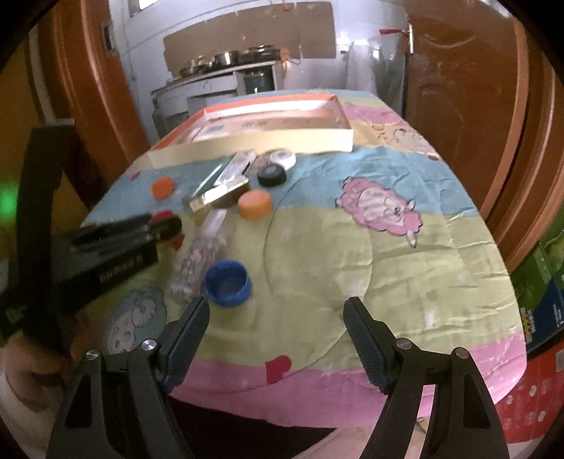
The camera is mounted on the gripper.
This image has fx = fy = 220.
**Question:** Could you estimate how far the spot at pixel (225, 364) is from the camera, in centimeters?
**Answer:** 10.9cm

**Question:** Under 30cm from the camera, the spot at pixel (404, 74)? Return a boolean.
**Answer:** false

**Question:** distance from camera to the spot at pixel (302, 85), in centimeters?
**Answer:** 171.1cm

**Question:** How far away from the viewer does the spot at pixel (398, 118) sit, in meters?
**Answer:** 0.354m

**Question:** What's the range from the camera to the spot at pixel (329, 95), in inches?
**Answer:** 14.4in

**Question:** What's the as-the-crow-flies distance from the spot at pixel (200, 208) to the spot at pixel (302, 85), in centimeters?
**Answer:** 215.3cm

